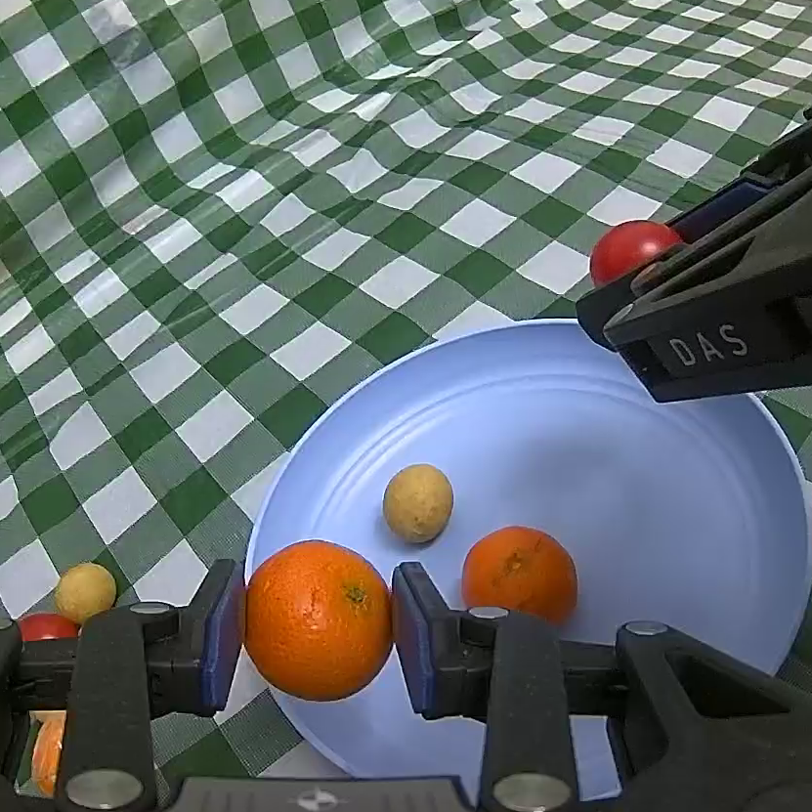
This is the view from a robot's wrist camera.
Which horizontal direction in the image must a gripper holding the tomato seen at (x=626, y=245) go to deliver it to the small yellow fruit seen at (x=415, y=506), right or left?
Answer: Left.
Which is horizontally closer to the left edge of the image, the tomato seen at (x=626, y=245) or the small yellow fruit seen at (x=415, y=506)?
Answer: The small yellow fruit.
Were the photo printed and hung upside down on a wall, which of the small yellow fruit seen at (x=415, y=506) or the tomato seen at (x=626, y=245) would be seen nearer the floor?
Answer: The tomato.
